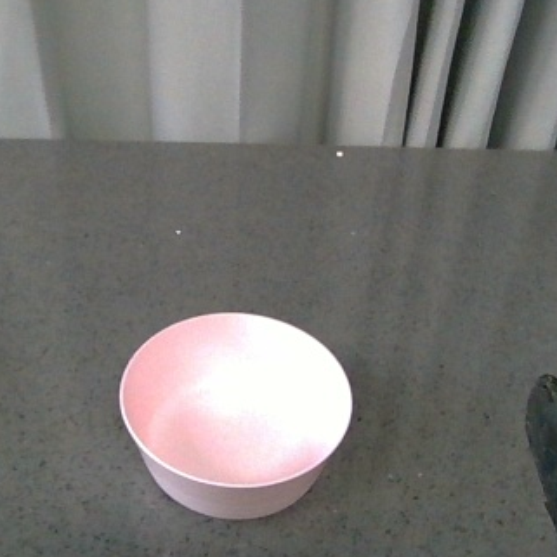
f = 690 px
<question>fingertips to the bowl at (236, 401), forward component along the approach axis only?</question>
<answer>0.24 m.</answer>
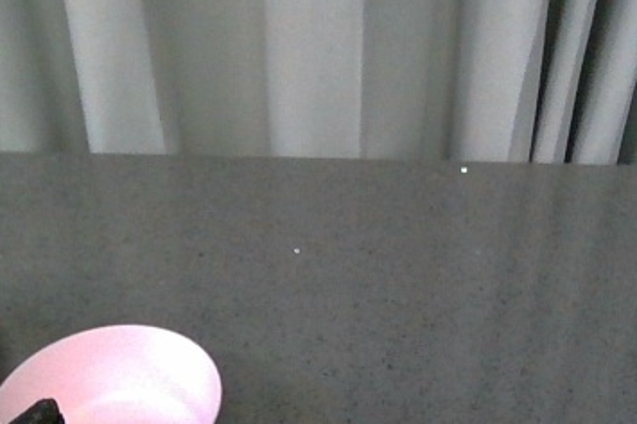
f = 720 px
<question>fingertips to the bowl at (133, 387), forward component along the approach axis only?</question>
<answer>0.26 m.</answer>
